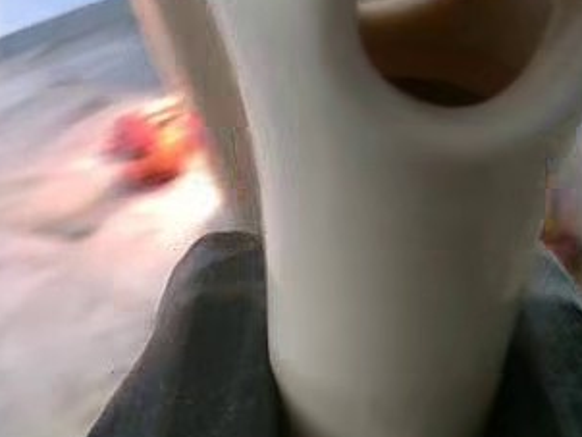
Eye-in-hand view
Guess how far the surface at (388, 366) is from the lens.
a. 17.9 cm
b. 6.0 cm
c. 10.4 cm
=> b
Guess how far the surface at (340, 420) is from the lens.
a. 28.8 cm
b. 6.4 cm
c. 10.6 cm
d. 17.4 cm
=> b
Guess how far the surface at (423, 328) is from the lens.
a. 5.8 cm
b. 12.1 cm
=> a
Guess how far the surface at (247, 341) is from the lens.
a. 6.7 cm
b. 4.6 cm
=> a
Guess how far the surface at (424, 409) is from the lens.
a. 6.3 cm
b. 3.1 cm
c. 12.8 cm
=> a
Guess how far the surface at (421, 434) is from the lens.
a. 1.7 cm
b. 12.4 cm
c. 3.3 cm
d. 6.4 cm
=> d
